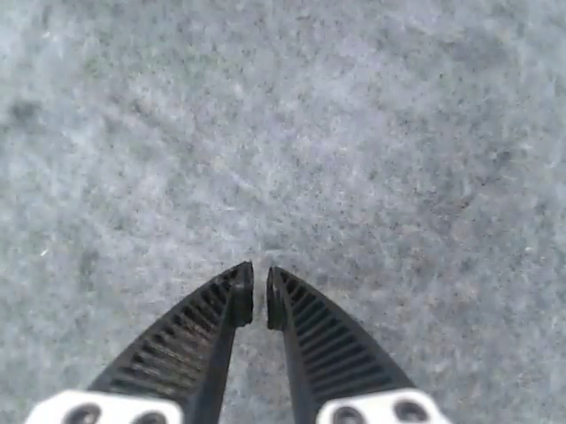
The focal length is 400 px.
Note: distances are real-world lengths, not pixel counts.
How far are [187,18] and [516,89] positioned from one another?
0.129 metres

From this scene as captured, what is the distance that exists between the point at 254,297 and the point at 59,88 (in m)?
0.098

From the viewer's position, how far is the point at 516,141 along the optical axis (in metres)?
0.155

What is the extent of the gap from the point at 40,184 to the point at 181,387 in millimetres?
92

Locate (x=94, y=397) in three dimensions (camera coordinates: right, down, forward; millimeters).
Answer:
(-36, 34, 74)

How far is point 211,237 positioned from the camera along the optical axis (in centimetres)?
13.8

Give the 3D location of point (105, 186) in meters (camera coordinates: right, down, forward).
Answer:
(-0.063, -0.009, 0.135)

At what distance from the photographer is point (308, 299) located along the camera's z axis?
11.4 centimetres

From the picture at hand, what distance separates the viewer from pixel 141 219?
13.6 centimetres

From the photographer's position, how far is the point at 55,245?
5.17 inches

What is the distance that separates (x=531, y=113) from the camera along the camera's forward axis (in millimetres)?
157

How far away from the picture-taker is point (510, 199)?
0.152 metres

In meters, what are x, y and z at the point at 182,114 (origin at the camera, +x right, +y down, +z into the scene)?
(-0.039, -0.035, 0.141)

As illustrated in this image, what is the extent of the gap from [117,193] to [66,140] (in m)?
0.025

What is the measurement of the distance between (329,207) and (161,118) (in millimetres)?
67

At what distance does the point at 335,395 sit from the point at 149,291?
78 millimetres

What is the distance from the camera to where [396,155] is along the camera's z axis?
15.0cm

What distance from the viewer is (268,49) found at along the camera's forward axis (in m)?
0.148
